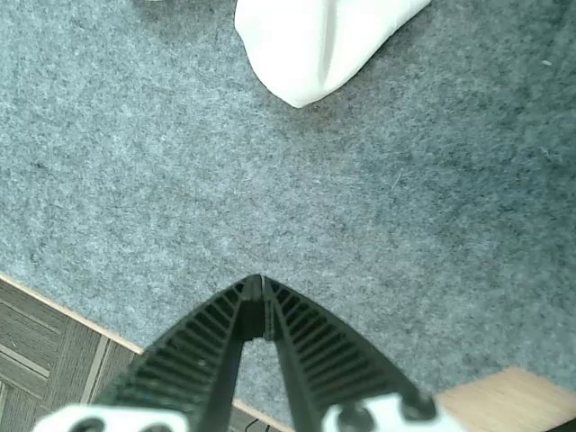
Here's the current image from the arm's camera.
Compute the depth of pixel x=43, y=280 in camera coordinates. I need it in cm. 25.2 cm.
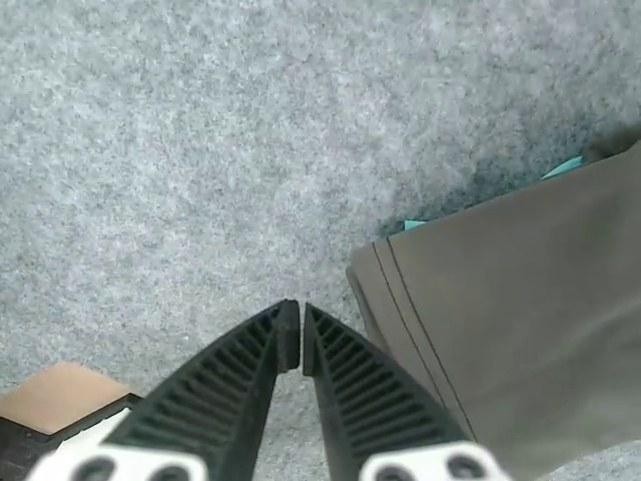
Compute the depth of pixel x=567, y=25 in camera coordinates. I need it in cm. 20.3 cm.
